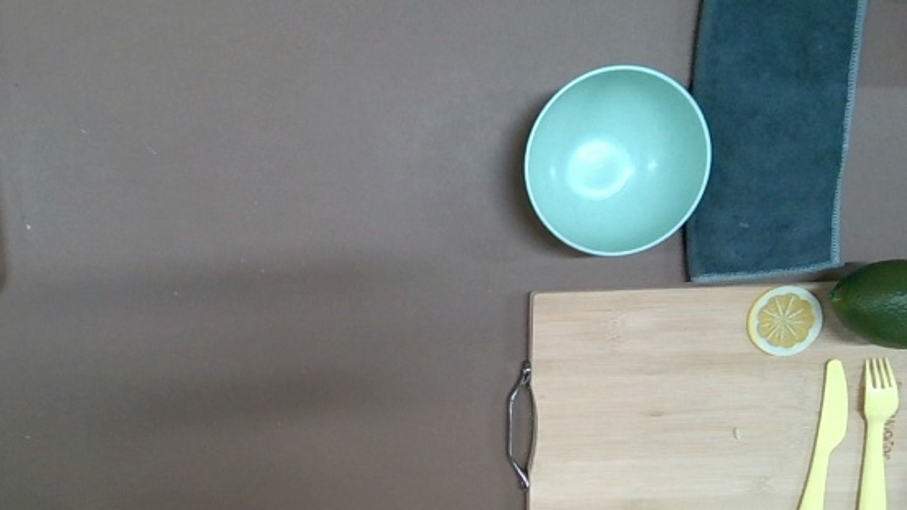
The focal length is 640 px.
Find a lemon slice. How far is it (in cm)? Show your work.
Position in the image: (784, 320)
Edges: (748, 320), (822, 320)
Size in pixels = 822 − 748 = 74 px
True size ≈ 6.0 cm
Distance from the camera = focal length × true size / size in pixels = 640 × 6.0 / 74 = 51.9 cm
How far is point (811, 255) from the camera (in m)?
0.509
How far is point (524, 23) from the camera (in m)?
0.484
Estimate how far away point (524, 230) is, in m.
0.516
